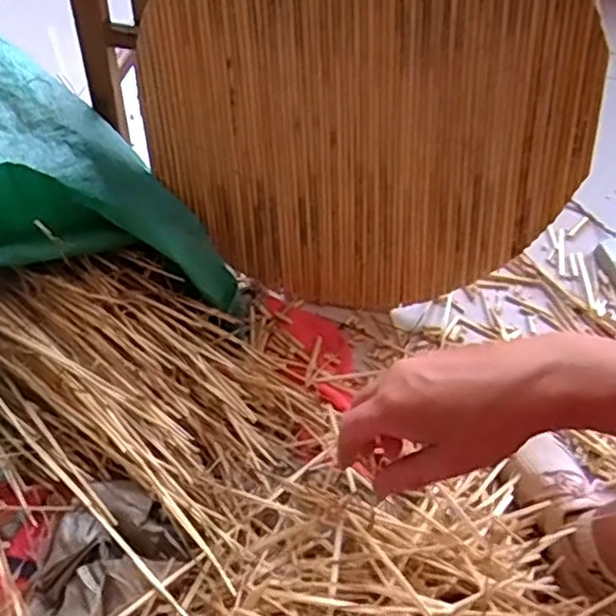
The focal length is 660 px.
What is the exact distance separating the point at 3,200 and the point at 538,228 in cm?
68.8

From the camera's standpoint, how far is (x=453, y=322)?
0.996m

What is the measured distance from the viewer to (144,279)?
2.772 ft

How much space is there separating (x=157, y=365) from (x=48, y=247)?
191 millimetres

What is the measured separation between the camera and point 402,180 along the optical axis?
868 mm

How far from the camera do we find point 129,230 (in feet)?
2.603

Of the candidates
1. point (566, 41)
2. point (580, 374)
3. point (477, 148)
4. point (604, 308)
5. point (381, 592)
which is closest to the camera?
point (580, 374)

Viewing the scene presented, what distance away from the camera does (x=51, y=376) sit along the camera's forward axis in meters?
0.754

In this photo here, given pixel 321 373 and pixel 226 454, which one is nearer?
pixel 226 454

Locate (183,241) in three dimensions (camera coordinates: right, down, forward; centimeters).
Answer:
(-15.6, -8.4, 81.7)

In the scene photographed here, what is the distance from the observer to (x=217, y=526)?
0.712m

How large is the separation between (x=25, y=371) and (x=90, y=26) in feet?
1.546

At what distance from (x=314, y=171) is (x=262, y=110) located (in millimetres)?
108

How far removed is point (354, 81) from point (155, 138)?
0.273 meters

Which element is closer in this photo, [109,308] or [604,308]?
[109,308]

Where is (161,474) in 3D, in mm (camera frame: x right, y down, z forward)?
(-155, 175, 706)

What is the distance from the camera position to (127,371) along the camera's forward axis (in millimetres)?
763

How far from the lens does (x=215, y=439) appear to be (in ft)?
2.511

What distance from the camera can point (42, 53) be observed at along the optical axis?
146.7 cm

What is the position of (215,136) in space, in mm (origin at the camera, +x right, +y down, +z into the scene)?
(-122, -226, 844)

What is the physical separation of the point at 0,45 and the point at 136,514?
746 millimetres

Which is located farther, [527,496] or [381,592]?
[527,496]

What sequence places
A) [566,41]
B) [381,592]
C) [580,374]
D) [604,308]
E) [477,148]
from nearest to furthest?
[580,374] → [381,592] → [566,41] → [477,148] → [604,308]
